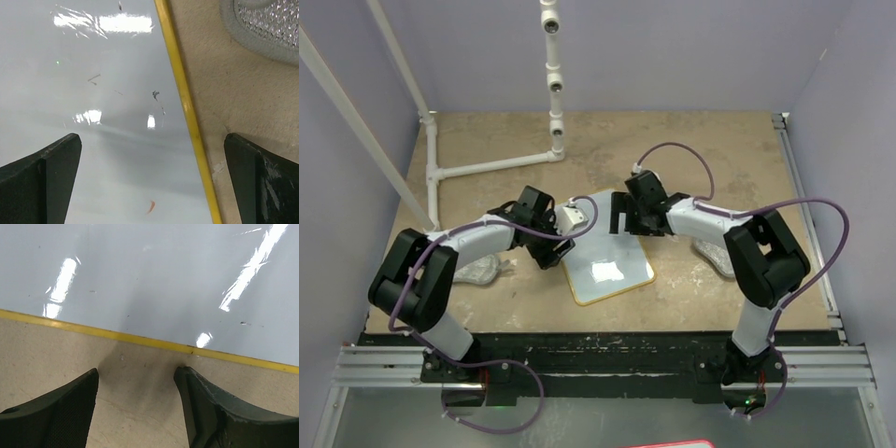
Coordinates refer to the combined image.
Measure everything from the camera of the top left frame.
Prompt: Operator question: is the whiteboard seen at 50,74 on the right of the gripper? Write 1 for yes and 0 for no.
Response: 0

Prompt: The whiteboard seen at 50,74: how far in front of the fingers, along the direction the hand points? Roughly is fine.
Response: 5 cm

